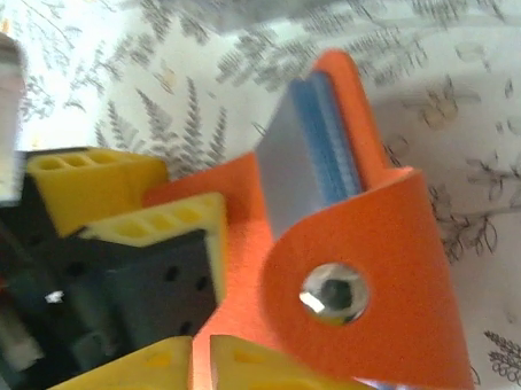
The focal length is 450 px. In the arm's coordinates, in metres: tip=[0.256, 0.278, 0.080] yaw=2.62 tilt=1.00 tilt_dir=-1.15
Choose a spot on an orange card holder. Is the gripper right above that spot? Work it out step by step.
Orange card holder: pixel (405, 342)
Going straight down, the gripper lands at: (378, 311)
Gap right in the picture ≈ 0.037 m
Gap up in the picture ≈ 0.008 m, after correcting for the viewing angle (in raw pixels, the point is below the landing spot)
Picture right, in the arm's axes = (cos(yaw), sin(yaw)) = (cos(2.62), sin(2.62)) = (-0.867, 0.498)
Picture up, in the arm's axes = (-sin(yaw), cos(yaw)) = (-0.498, -0.867)
Move = gap right × picture right + gap up × picture up = 0.037 × (-0.867, 0.498) + 0.008 × (-0.498, -0.867) = (-0.036, 0.011) m
New position = tip + move = (0.256, 0.278) + (-0.036, 0.011) = (0.220, 0.289) m
Distance to move = √((-0.036)² + 0.011²) = 0.038 m
Lined up (within 0.02 m)? 0.038 ≥ 0.02, so no
